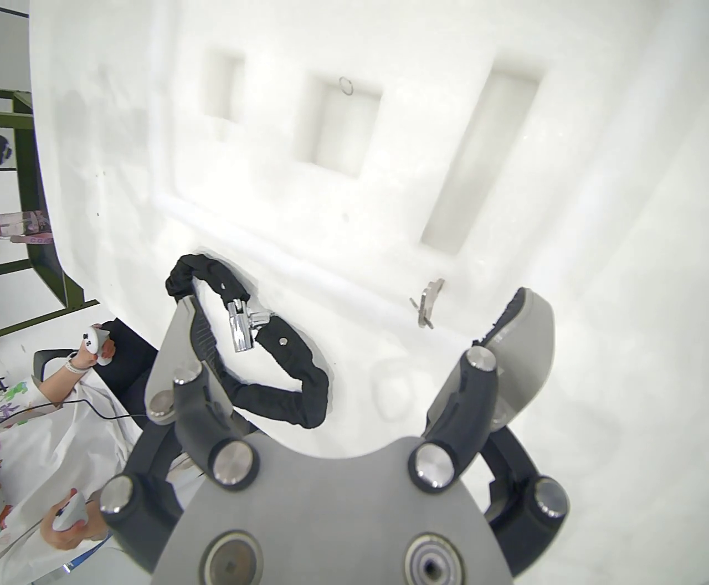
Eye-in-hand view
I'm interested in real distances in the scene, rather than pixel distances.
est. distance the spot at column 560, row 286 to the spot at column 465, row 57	5.6 in.
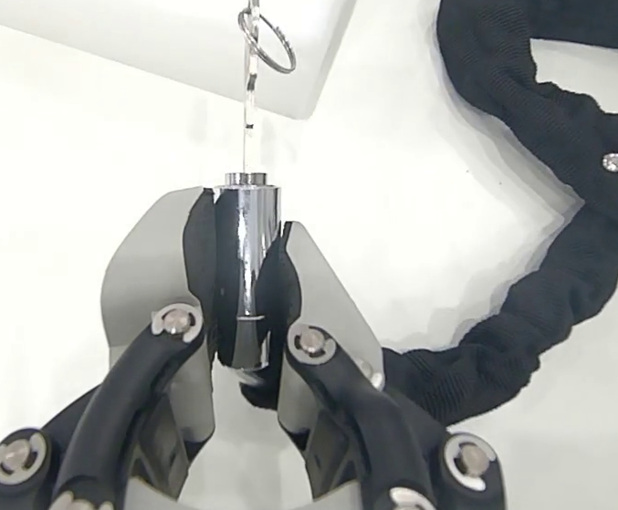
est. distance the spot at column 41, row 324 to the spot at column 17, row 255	1.1 in.
